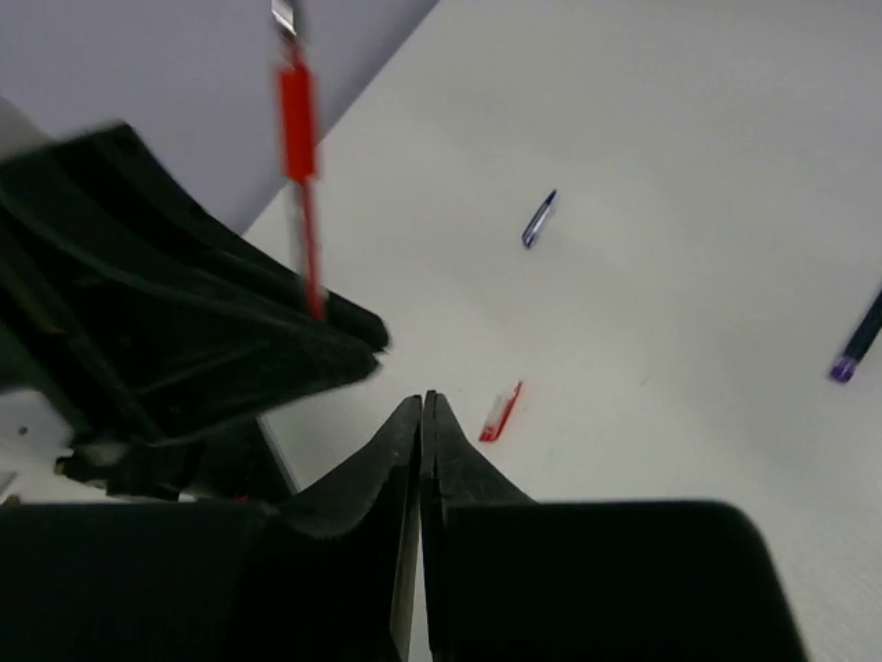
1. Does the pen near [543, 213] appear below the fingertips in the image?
no
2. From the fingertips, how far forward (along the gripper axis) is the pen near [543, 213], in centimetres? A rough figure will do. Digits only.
26
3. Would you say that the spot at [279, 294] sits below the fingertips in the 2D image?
no
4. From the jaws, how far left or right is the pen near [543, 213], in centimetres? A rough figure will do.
right by 8
